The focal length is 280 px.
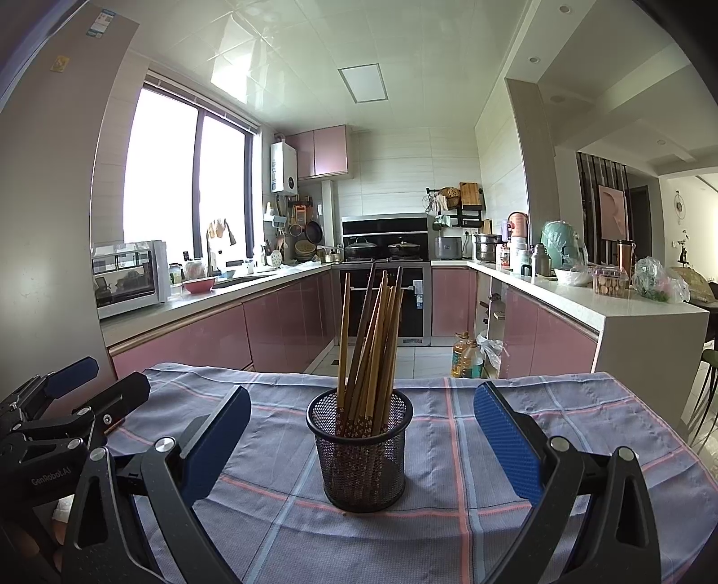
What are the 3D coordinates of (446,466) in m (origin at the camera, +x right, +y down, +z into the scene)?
(0.091, 0.166, 0.251)

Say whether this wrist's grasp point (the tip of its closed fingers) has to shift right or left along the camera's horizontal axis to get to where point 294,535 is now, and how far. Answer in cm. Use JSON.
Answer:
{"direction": "left", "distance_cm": 5.9}

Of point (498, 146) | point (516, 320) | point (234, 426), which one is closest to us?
point (234, 426)

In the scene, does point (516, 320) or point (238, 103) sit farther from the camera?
point (238, 103)

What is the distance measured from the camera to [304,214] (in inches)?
113.36

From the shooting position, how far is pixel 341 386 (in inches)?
10.11

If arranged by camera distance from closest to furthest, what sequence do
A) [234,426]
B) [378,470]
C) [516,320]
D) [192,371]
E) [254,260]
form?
[234,426], [378,470], [192,371], [516,320], [254,260]

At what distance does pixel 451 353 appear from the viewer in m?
2.350

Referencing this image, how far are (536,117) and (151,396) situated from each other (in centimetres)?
239.6

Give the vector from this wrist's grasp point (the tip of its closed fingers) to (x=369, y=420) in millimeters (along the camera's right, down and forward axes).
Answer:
(6, 61, 102)

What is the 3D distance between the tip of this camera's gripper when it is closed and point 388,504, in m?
0.167

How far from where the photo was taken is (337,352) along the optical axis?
254.3 cm

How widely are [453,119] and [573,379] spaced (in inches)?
114.24

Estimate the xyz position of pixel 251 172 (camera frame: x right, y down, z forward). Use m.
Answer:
(-1.055, -1.336, 2.268)

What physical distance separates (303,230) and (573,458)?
3089mm

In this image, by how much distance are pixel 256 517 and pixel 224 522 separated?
0.034 metres

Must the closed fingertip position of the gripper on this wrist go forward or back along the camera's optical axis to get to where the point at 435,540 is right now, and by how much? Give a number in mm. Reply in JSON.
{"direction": "forward", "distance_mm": 33}

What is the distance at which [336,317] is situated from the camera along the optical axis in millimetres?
2666

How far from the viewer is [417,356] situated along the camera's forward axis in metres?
2.349

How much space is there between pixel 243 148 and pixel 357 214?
4.707 ft

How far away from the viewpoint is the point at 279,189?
96.38 inches

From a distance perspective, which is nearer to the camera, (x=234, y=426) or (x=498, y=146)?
(x=234, y=426)

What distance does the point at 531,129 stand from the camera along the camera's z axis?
131.9cm

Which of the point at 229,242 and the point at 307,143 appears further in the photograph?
the point at 307,143

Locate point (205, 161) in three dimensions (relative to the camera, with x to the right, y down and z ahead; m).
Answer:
(-1.224, -1.178, 1.686)

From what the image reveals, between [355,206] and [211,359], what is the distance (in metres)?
2.424

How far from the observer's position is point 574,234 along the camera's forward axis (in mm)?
1228
